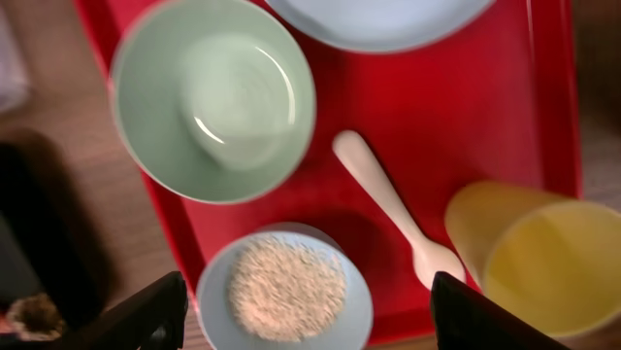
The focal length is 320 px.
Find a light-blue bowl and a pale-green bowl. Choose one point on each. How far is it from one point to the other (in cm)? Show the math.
Light-blue bowl: pixel (345, 335), depth ≈ 22.4 cm
Pale-green bowl: pixel (212, 91), depth ≈ 22.2 cm
Difference in the image plane ≈ 19.8 cm
Depth difference = 22.4 − 22.2 = 0.2 cm
Distance = √(difference in the image plane² + depth difference²) = √(19.8² + 0.2²) = 19.8 cm
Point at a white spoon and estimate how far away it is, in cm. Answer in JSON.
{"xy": [437, 259], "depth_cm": 23.8}
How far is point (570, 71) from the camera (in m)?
0.197
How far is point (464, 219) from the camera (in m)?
0.198
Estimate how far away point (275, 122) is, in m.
0.227
